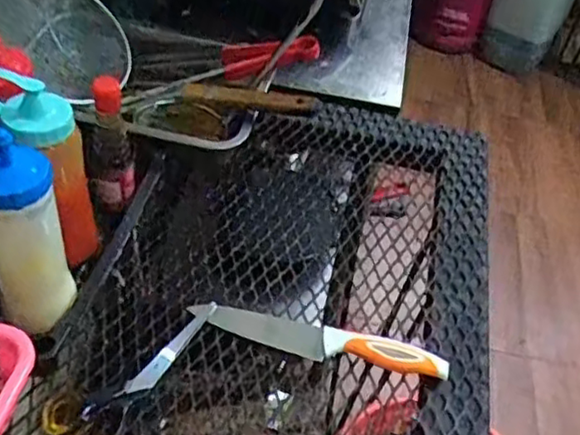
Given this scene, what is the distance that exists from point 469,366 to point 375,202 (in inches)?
9.16

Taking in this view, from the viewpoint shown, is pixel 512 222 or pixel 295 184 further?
pixel 512 222

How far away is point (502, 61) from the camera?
97.55 inches

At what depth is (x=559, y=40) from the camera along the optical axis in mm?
2674

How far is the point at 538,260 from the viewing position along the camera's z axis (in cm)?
183.5

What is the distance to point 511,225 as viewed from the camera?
1873 millimetres

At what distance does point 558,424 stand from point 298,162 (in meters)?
1.092

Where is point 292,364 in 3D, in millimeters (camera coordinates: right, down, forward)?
(2, 137, 607)

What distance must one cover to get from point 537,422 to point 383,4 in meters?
1.021

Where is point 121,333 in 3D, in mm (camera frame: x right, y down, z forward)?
(-159, 109, 615)

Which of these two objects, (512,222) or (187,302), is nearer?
(187,302)

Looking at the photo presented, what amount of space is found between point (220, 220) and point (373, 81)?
1.110ft

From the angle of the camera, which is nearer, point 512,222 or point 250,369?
point 250,369

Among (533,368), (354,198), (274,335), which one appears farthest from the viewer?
(533,368)

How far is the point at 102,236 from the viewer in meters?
0.691

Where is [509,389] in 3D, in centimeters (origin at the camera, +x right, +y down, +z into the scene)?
(51.6, 40.6, 153.5)

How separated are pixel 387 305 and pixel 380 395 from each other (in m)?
0.106

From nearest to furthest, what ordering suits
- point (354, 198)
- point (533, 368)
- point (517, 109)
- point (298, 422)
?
1. point (298, 422)
2. point (354, 198)
3. point (533, 368)
4. point (517, 109)

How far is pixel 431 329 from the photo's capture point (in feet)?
2.111

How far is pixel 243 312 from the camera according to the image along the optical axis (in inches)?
25.27

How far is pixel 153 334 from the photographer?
0.616 m

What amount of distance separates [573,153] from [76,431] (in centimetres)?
198.7

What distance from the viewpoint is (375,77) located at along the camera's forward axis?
93.2cm
